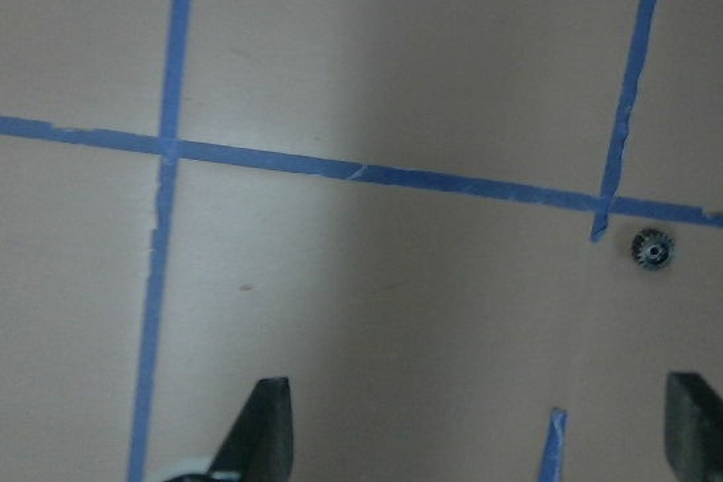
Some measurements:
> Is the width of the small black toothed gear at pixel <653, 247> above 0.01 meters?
Yep
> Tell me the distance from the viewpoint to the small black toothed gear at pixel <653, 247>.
340 millimeters
